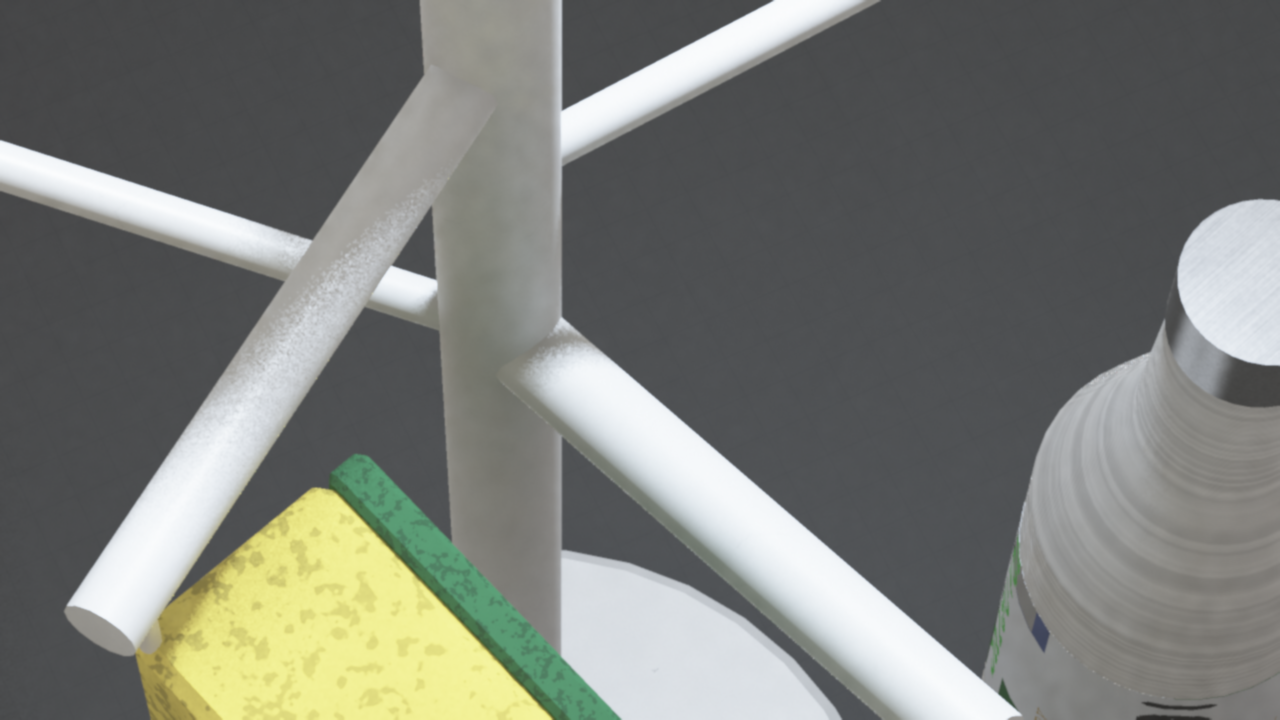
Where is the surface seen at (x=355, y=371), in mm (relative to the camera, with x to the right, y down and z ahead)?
(-62, 3, 969)

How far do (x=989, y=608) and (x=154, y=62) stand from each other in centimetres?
22.6

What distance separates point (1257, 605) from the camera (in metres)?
0.79

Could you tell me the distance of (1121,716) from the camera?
2.729ft

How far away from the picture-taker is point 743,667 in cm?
92.7

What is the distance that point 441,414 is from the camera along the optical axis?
0.96 meters

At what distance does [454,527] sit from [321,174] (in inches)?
11.25

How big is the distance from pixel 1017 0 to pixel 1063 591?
24.1 cm

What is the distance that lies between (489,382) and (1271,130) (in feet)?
1.27

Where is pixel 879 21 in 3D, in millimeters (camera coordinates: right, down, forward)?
(54, -77, 1007)

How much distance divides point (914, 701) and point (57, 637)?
0.37m

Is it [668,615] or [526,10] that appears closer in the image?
[526,10]

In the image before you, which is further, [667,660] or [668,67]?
[667,660]

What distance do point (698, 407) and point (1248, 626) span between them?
20.2cm

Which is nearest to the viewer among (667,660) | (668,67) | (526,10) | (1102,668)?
(526,10)

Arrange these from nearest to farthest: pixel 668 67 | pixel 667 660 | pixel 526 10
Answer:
pixel 526 10, pixel 668 67, pixel 667 660

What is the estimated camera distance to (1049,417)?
0.97m

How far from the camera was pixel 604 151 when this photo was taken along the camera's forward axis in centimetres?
99.2

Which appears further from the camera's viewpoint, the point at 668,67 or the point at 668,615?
the point at 668,615

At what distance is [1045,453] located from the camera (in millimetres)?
809

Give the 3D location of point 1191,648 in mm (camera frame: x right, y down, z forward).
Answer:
(99, 52, 796)

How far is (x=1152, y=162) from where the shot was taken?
993 mm

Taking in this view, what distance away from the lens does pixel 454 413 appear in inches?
26.31
